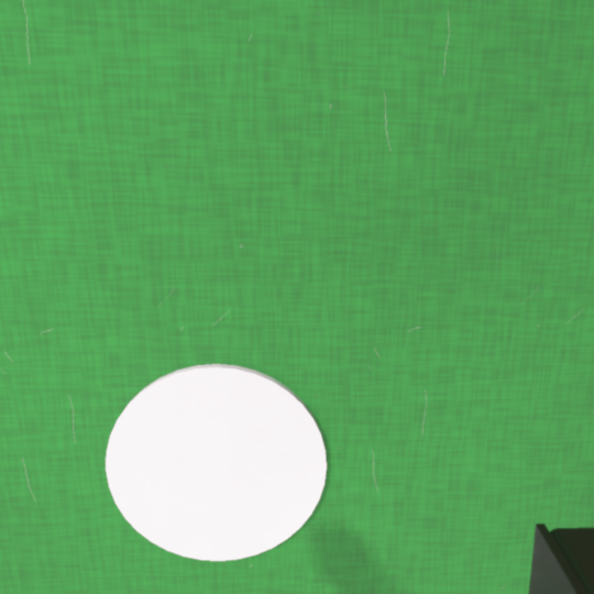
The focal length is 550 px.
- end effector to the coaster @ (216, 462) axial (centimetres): 12.3
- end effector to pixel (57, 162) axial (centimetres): 12.3
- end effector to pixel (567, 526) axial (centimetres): 13.4
